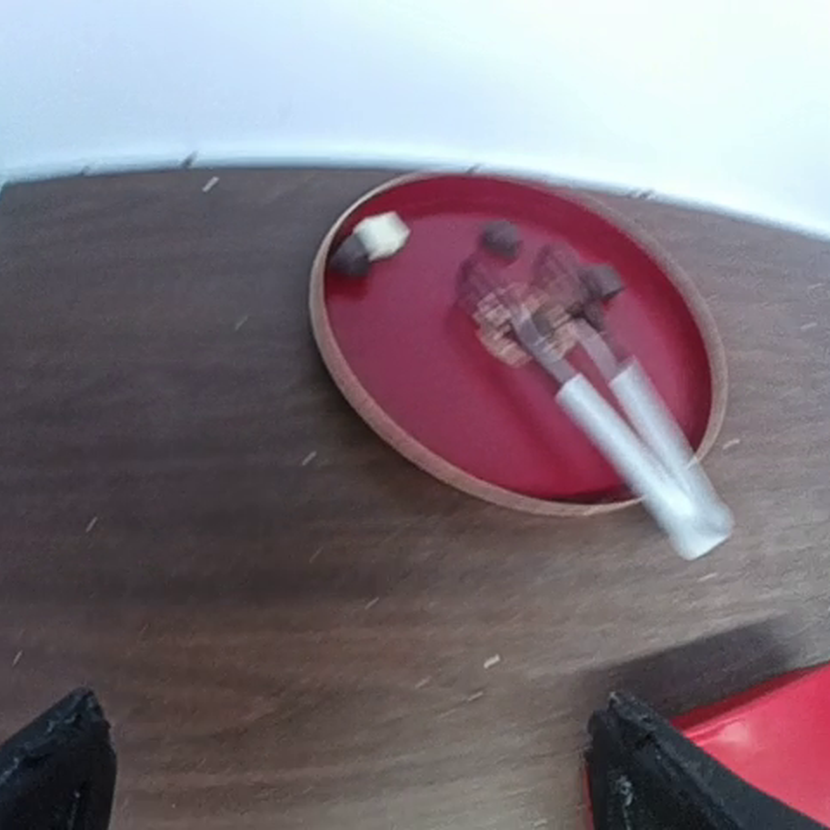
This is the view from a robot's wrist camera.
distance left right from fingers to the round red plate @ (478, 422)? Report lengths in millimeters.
79 mm to the right
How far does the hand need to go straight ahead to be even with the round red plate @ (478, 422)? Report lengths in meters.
About 0.265 m
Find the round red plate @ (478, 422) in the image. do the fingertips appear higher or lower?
Lower
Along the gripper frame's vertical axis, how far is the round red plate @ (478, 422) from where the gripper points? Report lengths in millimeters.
55 mm down
